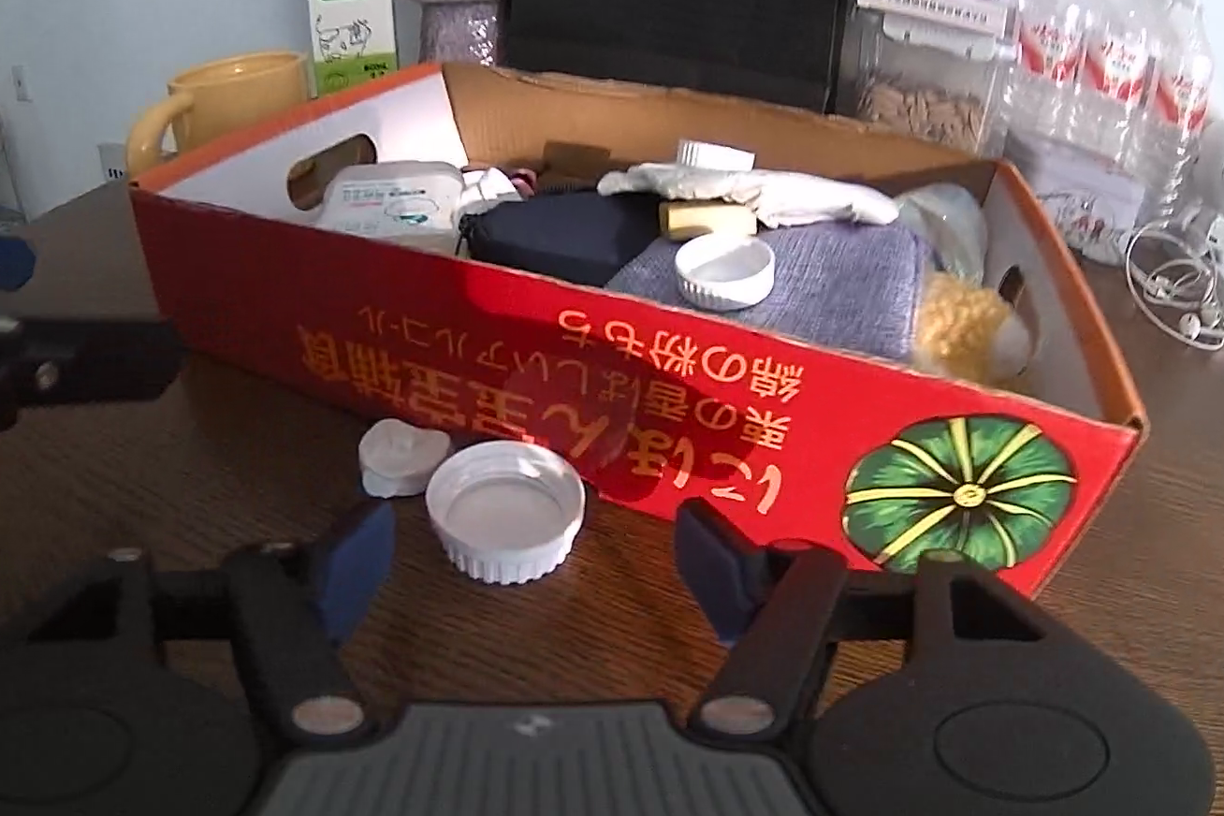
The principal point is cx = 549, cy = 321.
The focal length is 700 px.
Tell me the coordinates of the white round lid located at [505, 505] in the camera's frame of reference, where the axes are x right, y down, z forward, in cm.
(-0.8, 4.2, 18.3)
